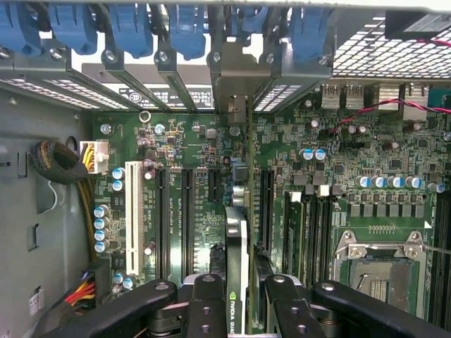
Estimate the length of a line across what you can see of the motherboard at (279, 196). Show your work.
Actual size ≈ 27.8 cm
Opposite edges: (96, 177), (443, 214)
Size in pixels = √((443 − 96)² + (214 − 177)²) = 349 px
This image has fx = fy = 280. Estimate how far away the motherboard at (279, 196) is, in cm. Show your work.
Distance from the camera = focal length × actual size / size in pixels = 280 × 27.8 / 349 = 22.3 cm
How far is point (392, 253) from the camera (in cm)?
22.3
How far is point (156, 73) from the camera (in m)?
0.117
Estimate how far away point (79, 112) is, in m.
0.205
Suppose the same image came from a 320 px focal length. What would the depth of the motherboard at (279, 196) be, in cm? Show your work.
Distance from the camera = focal length × actual size / size in pixels = 320 × 27.8 / 349 = 25.5 cm
